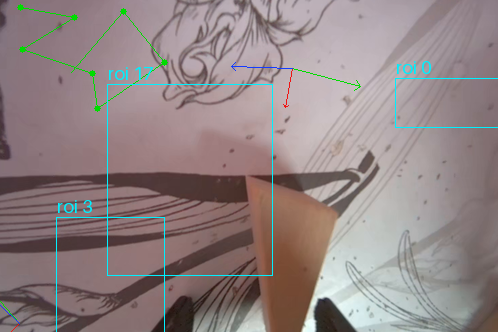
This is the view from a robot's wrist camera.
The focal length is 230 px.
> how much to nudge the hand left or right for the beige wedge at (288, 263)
right 0.4 inches
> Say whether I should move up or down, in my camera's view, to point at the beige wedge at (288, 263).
up
